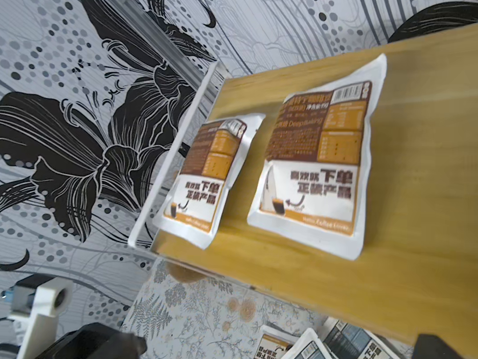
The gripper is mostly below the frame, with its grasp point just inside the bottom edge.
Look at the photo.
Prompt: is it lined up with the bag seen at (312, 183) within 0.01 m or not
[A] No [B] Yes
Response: A

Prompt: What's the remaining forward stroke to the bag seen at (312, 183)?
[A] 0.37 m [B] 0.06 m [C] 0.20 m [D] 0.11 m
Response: D

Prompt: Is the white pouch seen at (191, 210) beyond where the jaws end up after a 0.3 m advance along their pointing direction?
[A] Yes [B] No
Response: B

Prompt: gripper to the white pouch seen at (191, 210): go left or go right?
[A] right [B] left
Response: B

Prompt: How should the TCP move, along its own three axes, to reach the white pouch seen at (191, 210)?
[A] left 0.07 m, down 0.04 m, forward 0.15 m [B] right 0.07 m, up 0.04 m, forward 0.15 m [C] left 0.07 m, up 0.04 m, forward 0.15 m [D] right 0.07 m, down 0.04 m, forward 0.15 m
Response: A

